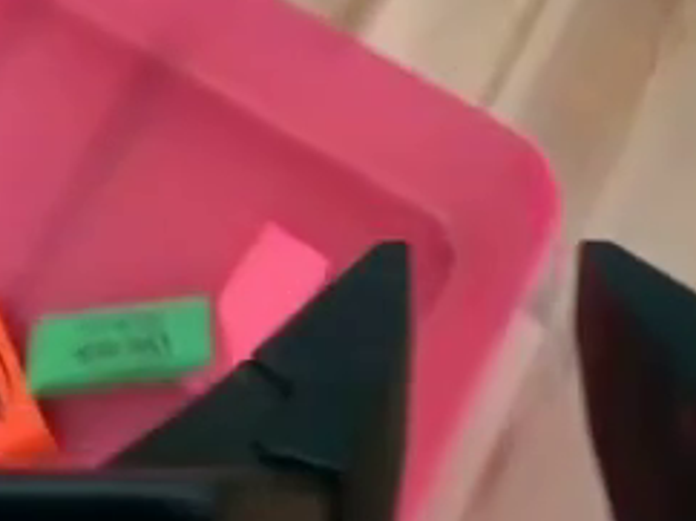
Determine if the pink eraser located at (x=280, y=274) sits right or left of the green eraser located at (x=145, y=343) in the picture.

right

In this gripper camera view, is the green eraser located at (x=145, y=343) narrow enough to fit between fingers that open to 3.5 cm? Answer yes or no.

yes

